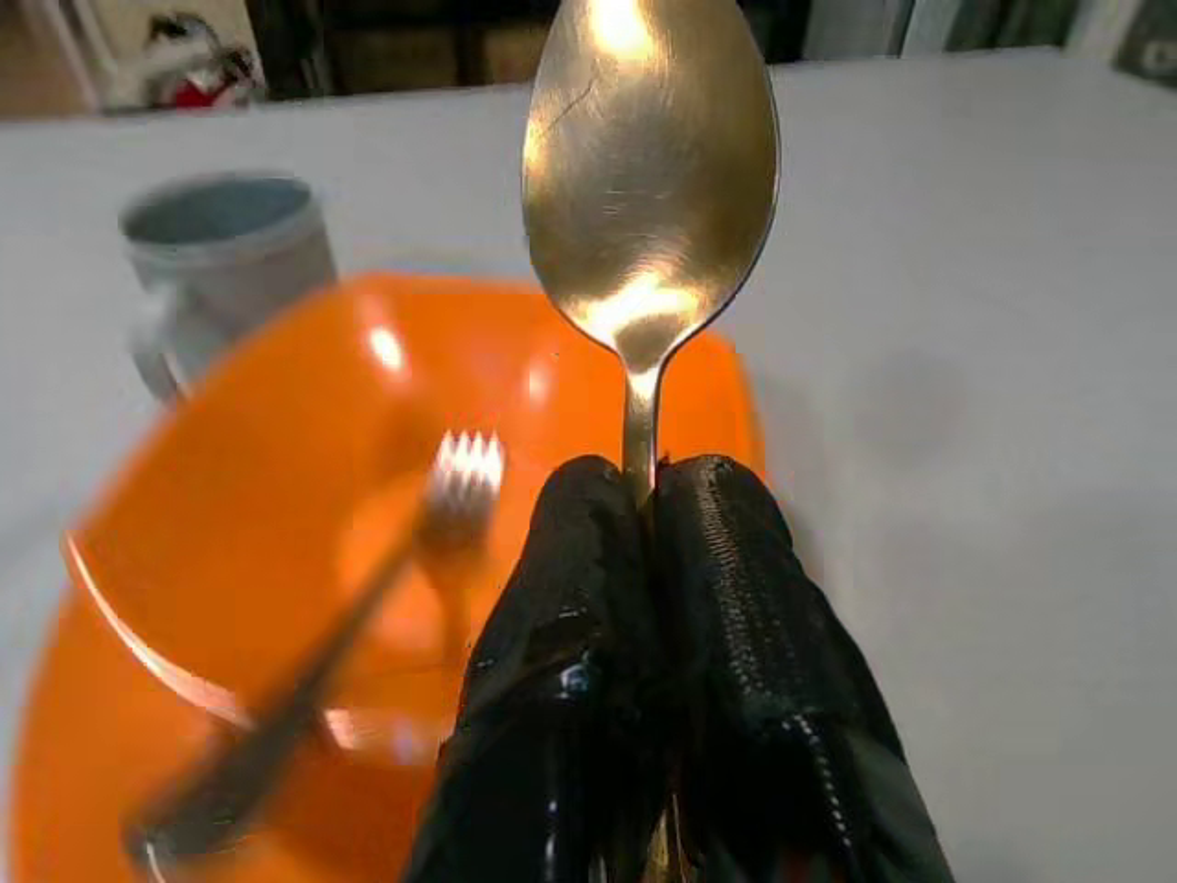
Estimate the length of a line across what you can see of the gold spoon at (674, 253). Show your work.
Physical size ≈ 3.8 cm
Edge pixels: (530, 253), (760, 253)
Size in pixels = 760 - 530 = 230 px
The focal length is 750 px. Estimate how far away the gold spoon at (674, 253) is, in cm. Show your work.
Distance = focal length · physical size / size in pixels = 750 · 3.8 / 230 = 12.4 cm
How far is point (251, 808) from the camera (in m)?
0.15
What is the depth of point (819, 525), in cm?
28.2
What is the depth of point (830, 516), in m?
0.29
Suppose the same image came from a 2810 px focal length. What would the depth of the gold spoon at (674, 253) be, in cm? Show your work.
Distance = focal length · physical size / size in pixels = 2810 · 3.8 / 230 = 46.4 cm
